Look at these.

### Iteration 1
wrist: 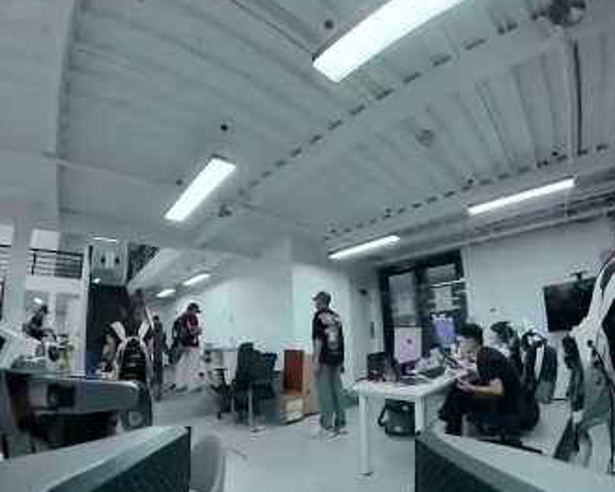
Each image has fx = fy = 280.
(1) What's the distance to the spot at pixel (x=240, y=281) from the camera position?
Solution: 530 centimetres
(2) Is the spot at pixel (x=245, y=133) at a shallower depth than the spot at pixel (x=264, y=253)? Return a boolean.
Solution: True
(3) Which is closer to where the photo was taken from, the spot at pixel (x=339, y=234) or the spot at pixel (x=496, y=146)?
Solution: The spot at pixel (x=496, y=146)

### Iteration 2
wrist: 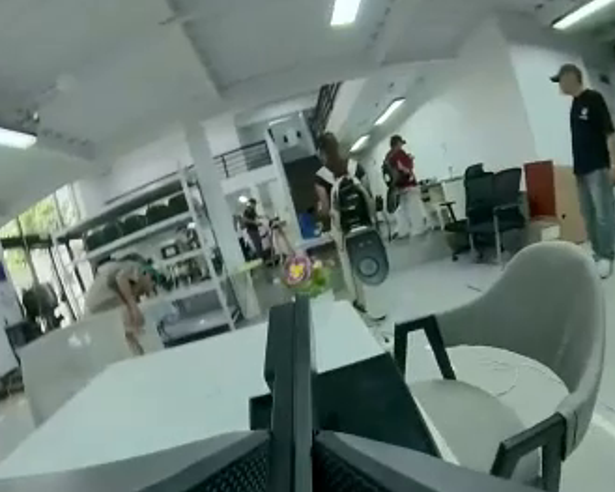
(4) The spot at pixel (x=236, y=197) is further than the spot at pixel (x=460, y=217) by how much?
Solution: 517 centimetres
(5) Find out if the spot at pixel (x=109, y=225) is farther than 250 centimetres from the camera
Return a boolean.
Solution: True
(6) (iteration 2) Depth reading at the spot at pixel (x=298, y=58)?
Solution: 335 centimetres
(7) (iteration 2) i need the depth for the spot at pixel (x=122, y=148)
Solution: 349 centimetres
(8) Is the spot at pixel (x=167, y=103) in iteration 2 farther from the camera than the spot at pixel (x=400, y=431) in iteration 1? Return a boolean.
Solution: True
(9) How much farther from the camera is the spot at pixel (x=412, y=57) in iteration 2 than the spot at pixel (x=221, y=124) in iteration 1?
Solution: 123 centimetres
